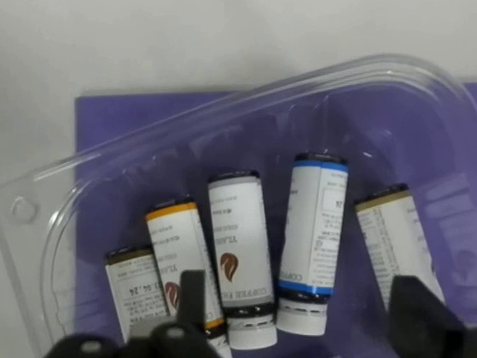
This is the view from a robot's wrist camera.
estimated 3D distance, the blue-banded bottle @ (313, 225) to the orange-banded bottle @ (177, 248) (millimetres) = 59
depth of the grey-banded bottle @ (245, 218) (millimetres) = 229
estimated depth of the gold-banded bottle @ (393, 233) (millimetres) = 223
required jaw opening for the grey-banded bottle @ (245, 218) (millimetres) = 23
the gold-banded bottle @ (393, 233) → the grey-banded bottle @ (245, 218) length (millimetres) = 62
